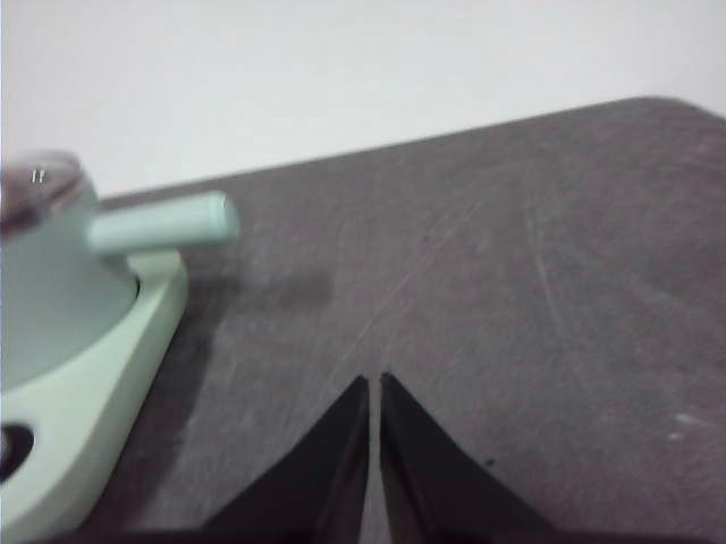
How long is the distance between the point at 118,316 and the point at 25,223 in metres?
0.081

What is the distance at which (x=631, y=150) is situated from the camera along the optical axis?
566 mm

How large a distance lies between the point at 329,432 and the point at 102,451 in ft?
0.691

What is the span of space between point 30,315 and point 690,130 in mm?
657

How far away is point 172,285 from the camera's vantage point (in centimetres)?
36.3

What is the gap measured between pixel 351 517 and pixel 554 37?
703 millimetres

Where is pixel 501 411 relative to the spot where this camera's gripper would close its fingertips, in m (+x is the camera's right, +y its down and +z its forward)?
(0.071, 0.050, 0.163)

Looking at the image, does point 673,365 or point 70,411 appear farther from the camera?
point 673,365

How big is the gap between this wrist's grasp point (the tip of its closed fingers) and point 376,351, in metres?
0.224

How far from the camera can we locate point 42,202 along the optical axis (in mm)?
275

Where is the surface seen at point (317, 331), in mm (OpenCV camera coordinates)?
(-41, 45, 375)

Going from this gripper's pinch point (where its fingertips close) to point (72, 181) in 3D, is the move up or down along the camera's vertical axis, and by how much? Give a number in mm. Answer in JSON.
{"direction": "up", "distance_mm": 81}

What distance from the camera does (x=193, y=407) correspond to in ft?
1.072

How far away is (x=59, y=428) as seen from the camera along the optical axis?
0.250m

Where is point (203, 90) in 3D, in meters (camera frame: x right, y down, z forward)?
(-0.221, -0.237, 0.674)

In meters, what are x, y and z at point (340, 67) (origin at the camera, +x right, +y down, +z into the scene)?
(-0.041, -0.265, 0.668)

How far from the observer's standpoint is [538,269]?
1.306ft

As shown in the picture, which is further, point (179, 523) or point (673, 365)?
point (673, 365)

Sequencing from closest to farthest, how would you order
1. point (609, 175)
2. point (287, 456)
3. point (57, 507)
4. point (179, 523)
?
point (287, 456) → point (57, 507) → point (179, 523) → point (609, 175)

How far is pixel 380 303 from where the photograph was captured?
15.51 inches

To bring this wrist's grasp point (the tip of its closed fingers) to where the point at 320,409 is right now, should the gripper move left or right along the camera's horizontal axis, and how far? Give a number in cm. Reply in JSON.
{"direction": "left", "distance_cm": 3.2}

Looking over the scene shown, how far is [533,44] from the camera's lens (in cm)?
66.4

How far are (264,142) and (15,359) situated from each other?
1.611 ft

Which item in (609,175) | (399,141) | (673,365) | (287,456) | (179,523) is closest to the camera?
(287,456)

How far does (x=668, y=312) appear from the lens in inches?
13.15

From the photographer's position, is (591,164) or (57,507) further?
(591,164)

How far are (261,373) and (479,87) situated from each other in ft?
1.690
